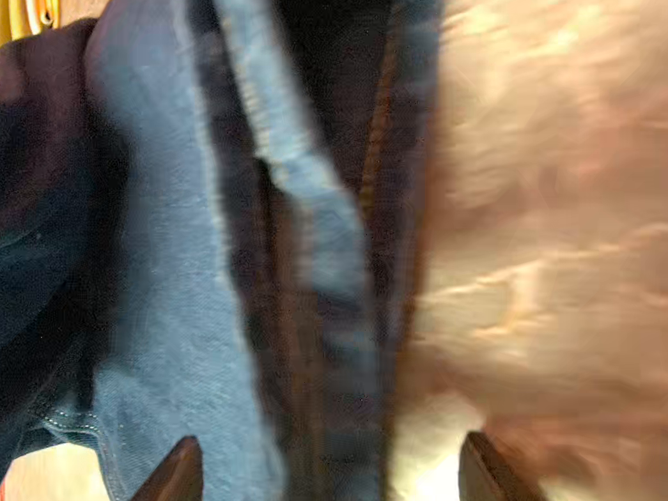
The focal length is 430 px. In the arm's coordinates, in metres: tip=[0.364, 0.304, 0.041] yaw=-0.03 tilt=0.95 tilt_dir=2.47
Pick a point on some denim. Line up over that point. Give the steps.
Denim: pixel (36, 284)
Spot straight below the gripper: (383, 428)
Error right in the picture ≈ -0.122 m
Error up in the picture ≈ 0.027 m
Picture right, in the arm's axes = (cos(yaw), sin(yaw)) = (cos(-0.03), sin(-0.03)) = (1.000, -0.030)
Picture up, in the arm's axes = (-sin(yaw), cos(yaw)) = (0.030, 1.000)
Move = error right · picture right + error up · picture up = -0.122 · (1.000, -0.030) + 0.027 · (0.030, 1.000) = (-0.121, 0.031) m
Goal = tip + move = (0.364, 0.304) + (-0.121, 0.031) = (0.243, 0.335) m
Distance to move = √((-0.121)² + 0.031²) = 0.125 m
Lined up before the move (within 0.02 m)? 0.125 ≥ 0.02, so no
